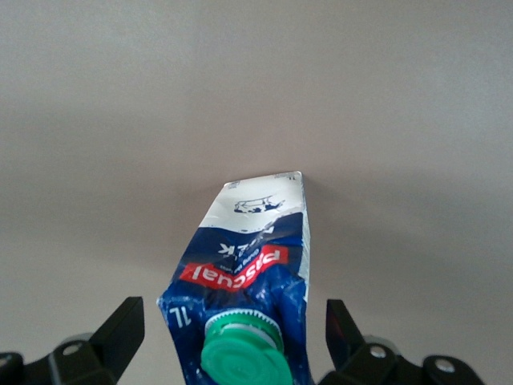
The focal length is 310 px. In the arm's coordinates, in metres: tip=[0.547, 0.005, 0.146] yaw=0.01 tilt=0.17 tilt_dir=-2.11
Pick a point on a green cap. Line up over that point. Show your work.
Green cap: pixel (243, 348)
Where the gripper would land: (259, 214)
Gap right in the image ≈ 0.009 m, ignoring height (the point only appears left of the landing spot because of the viewpoint)
Gap up in the image ≈ 0.019 m, ignoring height (the point only appears below the landing spot because of the viewpoint)
Image right, in the arm's axes = (cos(yaw), sin(yaw)) = (cos(0.01), sin(0.01)) = (1.000, 0.010)
Image up, in the arm's axes = (-sin(yaw), cos(yaw)) = (-0.010, 1.000)
Move = gap right × image right + gap up × image up = 0.009 × (1.000, 0.010) + 0.019 × (-0.010, 1.000) = (0.009, 0.019) m
New position = tip + move = (0.547, 0.005) + (0.009, 0.019) = (0.556, 0.024) m
Length of the move = √(0.009² + 0.019²) = 0.021 m
Lined up before the move (within 0.02 m)? 0.021 ≥ 0.02, so no
